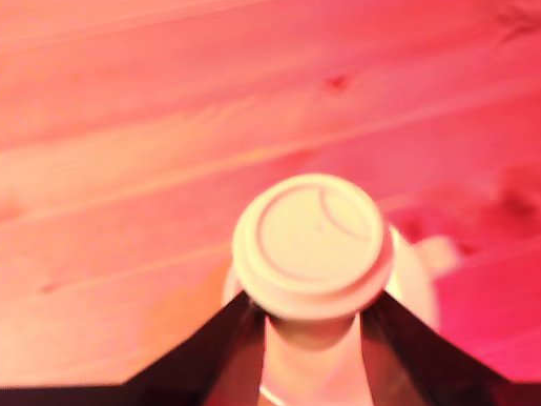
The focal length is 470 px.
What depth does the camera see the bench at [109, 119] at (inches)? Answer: It's roughly 12.3 inches from the lens.
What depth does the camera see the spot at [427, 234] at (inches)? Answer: It's roughly 11.1 inches from the lens.
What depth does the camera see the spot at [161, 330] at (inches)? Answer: It's roughly 10.4 inches from the lens.
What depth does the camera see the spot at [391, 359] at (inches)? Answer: It's roughly 3.5 inches from the lens.
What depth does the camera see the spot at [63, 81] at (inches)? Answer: It's roughly 12.8 inches from the lens.
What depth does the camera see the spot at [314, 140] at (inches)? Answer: It's roughly 12.1 inches from the lens.
